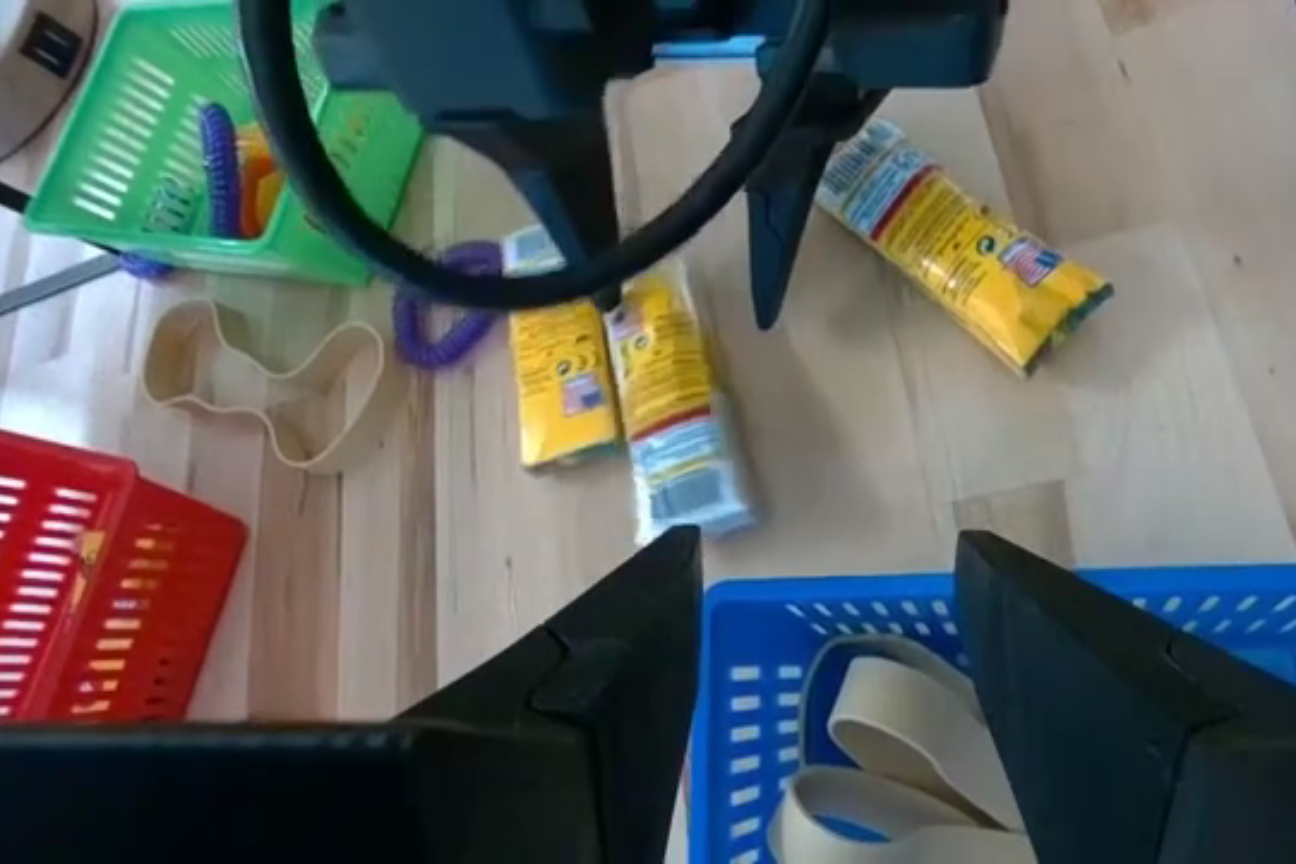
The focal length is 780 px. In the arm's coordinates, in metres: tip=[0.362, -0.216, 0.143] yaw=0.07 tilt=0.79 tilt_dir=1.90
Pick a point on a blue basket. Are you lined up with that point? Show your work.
Blue basket: at (1278, 594)
Going straight down, the gripper lands at: (884, 650)
Error right in the image ≈ 0.079 m
Error up in the image ≈ 0.006 m
Image right, in the arm's axes = (cos(yaw), sin(yaw)) = (cos(0.07), sin(0.07)) = (0.998, 0.070)
Image up, in the arm's axes = (-sin(yaw), cos(yaw)) = (-0.070, 0.998)
Move = error right × image right + error up × image up = 0.079 × (0.998, 0.070) + 0.006 × (-0.070, 0.998) = (0.078, 0.012) m
Goal = tip + move = (0.362, -0.216) + (0.078, 0.012) = (0.440, -0.204) m
Distance to move = √(0.078² + 0.012²) = 0.079 m
Lined up (within 0.02 m)? 0.079 ≥ 0.02, so no
